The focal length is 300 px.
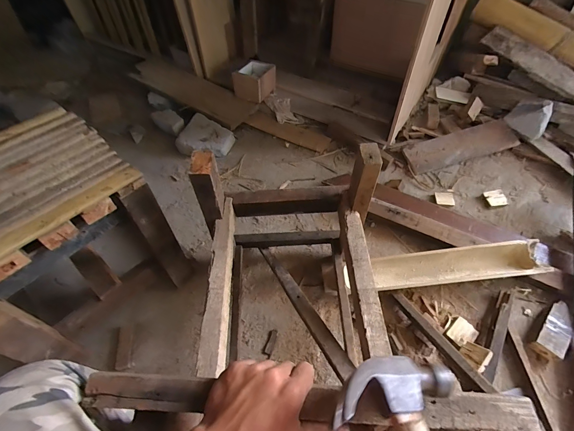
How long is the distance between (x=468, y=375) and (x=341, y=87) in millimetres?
1176

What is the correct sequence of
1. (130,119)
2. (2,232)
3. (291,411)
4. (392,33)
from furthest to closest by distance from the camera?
(130,119) > (392,33) > (2,232) > (291,411)

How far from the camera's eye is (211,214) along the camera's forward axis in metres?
0.63

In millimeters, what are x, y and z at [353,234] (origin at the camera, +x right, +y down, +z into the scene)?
(138, 39, 617)

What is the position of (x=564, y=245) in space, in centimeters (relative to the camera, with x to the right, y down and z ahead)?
(81.2, 8.8, 86.7)

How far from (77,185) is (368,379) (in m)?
0.60

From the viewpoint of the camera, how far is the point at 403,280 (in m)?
0.82

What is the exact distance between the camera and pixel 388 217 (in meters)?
0.92

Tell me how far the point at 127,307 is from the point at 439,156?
3.696 feet

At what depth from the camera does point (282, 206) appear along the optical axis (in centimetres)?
69.6

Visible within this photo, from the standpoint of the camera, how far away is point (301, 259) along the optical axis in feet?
2.97

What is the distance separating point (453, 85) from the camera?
1302mm

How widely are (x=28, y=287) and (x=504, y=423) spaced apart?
100.8cm

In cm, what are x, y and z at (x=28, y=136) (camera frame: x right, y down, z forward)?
(-58.1, -17.7, 66.9)

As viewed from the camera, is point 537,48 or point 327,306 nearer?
point 327,306

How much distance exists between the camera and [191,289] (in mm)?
843

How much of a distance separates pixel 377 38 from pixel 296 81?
39.3cm

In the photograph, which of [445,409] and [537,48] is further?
[537,48]

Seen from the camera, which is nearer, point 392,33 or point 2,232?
point 2,232

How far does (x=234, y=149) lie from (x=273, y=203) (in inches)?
24.43

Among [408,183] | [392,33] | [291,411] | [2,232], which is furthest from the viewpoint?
[392,33]

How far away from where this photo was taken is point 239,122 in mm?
1279

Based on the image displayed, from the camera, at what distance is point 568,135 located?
1.07m
